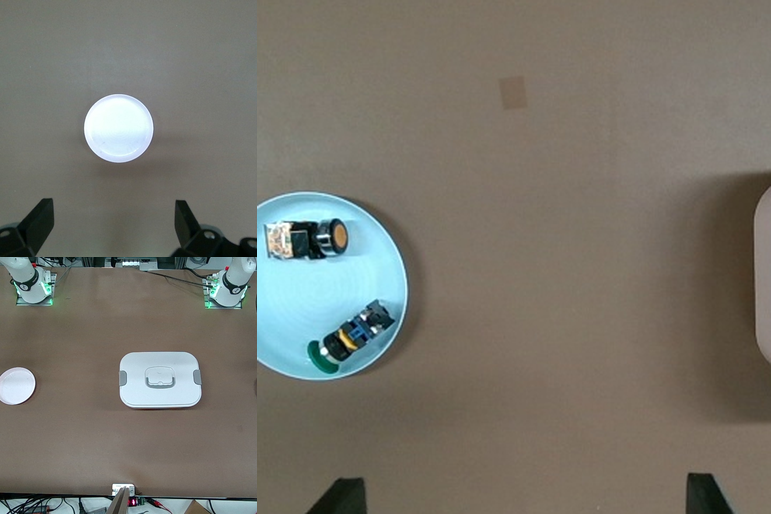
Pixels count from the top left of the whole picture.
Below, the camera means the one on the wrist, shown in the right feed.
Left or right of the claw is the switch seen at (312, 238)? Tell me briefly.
left

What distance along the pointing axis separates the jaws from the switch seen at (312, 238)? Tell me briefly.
351 mm forward.

